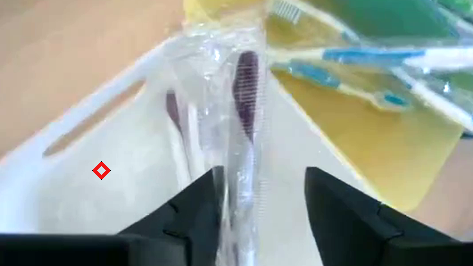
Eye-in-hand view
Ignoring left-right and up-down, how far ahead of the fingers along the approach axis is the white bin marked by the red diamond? about 6.3 centimeters
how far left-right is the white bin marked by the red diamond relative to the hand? 9.5 centimeters to the left
